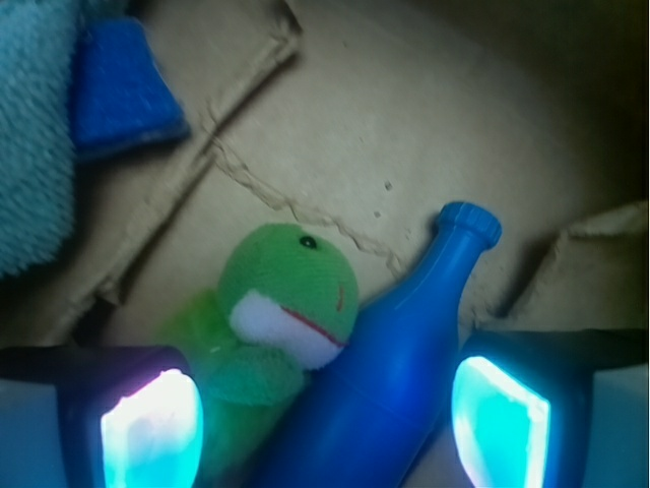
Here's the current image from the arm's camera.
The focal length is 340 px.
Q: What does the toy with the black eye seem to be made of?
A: Soft plush fabric
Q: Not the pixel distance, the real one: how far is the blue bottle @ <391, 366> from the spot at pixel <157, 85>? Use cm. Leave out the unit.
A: 8.5
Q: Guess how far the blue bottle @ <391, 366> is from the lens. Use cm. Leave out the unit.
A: 7.8
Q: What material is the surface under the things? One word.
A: Cardboard
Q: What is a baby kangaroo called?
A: A joey
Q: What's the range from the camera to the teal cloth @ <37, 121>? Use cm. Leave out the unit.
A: 6.1
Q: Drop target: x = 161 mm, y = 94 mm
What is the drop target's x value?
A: 161 mm
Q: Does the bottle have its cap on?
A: Yes, the bottle has a cap on it.
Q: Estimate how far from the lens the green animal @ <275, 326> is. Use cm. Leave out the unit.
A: 7.3
